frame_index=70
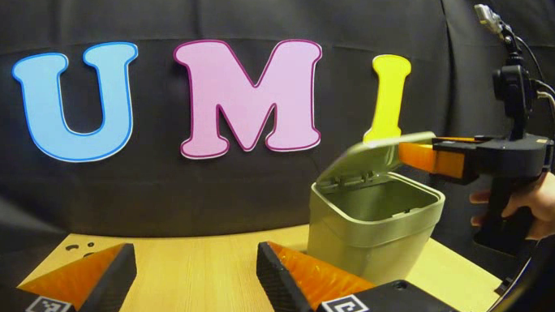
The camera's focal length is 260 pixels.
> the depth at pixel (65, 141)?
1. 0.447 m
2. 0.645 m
1
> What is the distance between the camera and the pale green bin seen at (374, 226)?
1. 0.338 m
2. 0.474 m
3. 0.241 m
1
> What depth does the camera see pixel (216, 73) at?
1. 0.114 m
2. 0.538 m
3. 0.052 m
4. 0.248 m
2
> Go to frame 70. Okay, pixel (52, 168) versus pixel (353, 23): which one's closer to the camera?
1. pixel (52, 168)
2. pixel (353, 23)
1
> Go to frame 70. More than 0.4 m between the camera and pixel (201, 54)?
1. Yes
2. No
1
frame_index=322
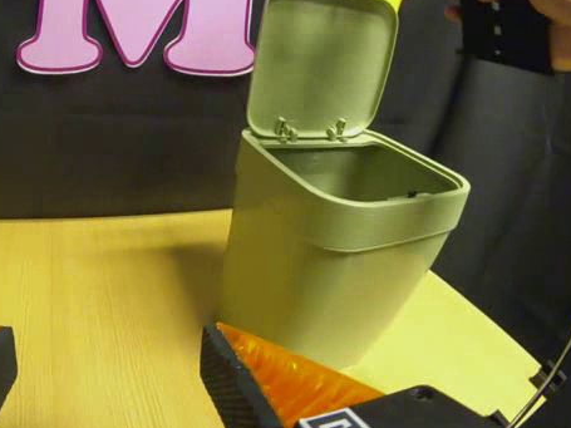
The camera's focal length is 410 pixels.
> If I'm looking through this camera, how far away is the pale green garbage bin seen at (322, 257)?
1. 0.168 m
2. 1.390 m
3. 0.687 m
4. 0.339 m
4
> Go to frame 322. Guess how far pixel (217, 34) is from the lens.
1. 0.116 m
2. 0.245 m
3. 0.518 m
3
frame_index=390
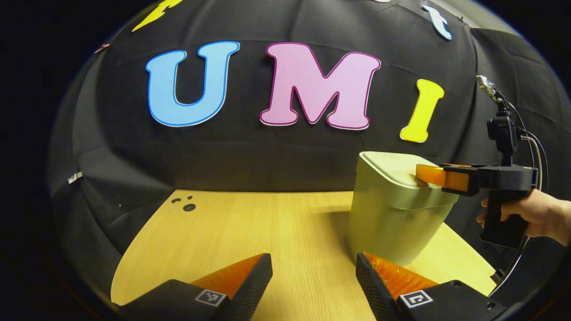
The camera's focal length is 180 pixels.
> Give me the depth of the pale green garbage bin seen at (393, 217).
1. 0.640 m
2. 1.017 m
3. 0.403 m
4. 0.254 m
4
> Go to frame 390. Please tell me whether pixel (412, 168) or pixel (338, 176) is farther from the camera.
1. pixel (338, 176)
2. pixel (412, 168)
1
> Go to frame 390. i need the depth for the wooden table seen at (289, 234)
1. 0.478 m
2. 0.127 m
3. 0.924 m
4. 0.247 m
1
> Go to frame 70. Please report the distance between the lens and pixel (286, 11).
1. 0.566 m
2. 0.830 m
1
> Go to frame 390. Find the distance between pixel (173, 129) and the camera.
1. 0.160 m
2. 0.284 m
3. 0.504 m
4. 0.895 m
3
